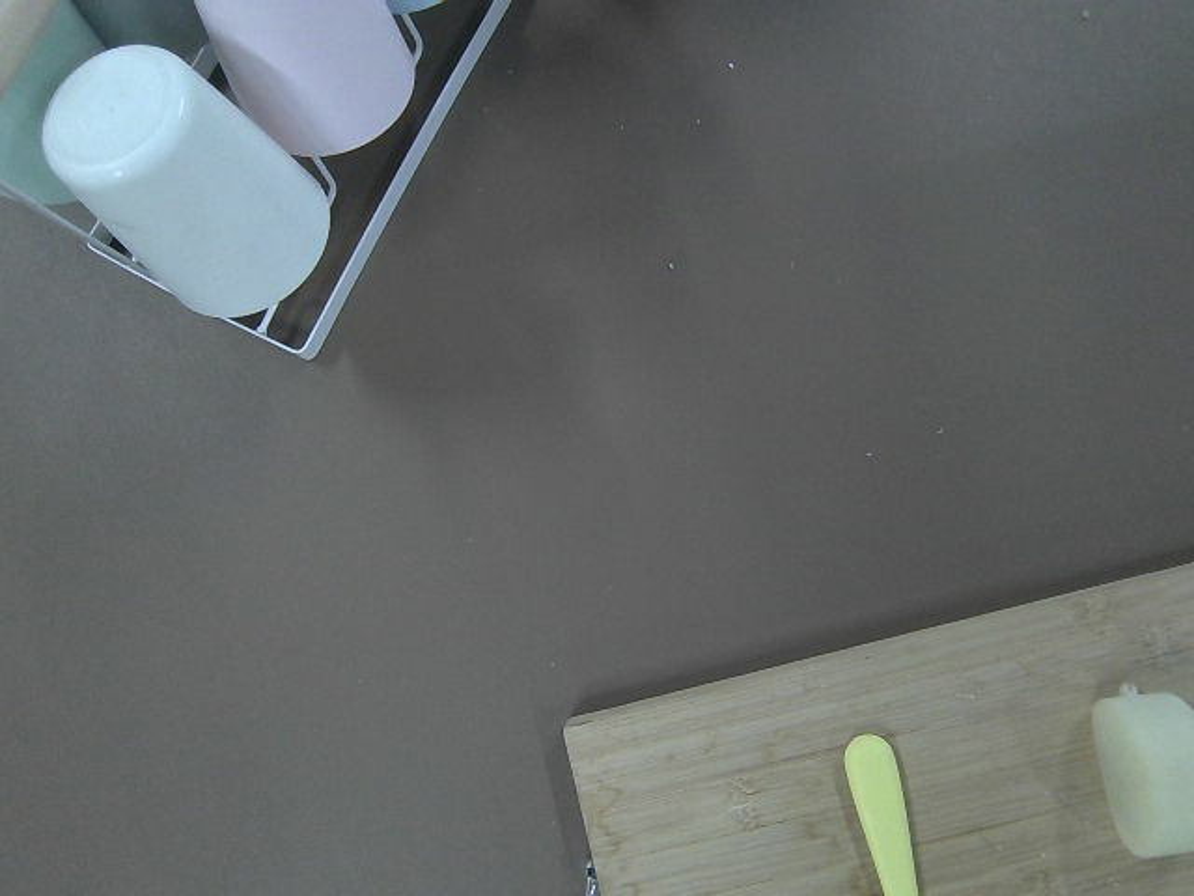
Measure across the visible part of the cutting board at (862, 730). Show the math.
Real span ≈ 23.0 cm
Endpoints: (566, 730), (1088, 730)
Apparent span = 1088 - 566 = 522 px
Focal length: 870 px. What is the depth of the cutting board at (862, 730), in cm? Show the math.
Depth = focal length × real span / apparent span = 870 × 23.0 / 522 = 38.3 cm
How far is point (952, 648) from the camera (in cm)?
38.8
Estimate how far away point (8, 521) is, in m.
0.441
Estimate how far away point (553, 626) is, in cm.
41.7
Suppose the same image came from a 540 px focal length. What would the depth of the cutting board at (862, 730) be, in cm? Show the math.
Depth = focal length × real span / apparent span = 540 × 23.0 / 522 = 23.8 cm
